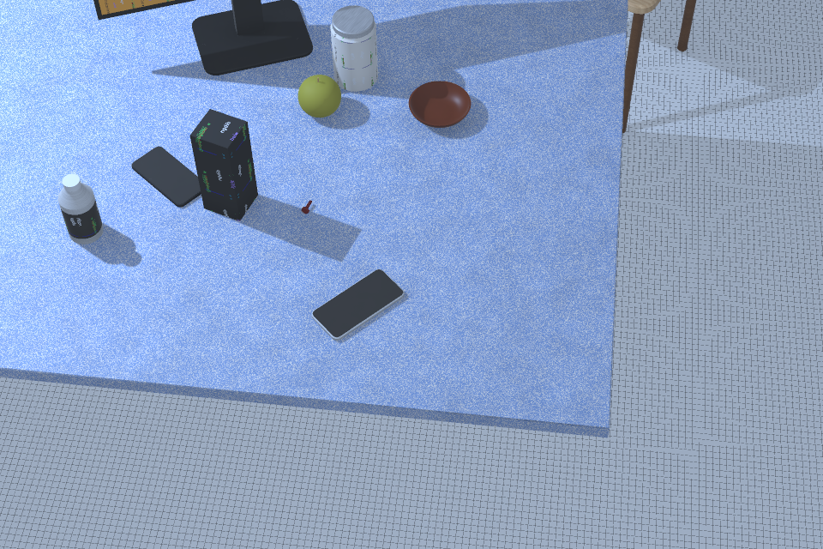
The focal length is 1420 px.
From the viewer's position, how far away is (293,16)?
286.2 cm

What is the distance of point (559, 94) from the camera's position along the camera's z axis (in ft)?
8.973

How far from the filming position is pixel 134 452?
10.752 feet

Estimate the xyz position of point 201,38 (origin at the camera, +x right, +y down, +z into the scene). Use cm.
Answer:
(-41.8, -47.1, 282.6)

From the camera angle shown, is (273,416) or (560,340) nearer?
(560,340)

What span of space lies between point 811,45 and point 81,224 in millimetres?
2425

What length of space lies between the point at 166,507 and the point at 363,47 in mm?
1184

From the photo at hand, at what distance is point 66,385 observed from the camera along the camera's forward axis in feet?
11.127

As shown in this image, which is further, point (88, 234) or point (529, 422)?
point (88, 234)

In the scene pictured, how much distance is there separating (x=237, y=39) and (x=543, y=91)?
2.034 ft

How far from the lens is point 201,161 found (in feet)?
8.067

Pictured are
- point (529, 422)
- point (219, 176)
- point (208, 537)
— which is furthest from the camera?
point (208, 537)

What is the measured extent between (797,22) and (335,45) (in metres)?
1.968

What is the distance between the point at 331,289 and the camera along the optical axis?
96.60 inches

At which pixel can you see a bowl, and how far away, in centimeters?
[440, 104], 271.7 centimeters

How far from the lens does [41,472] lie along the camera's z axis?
3.248 metres

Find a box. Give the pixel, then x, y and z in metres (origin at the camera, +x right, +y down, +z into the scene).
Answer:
[225,164], at (-0.320, -0.189, 2.433)

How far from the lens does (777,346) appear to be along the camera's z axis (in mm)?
3440

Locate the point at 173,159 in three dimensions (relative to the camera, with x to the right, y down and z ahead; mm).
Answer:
(-442, -214, 2631)
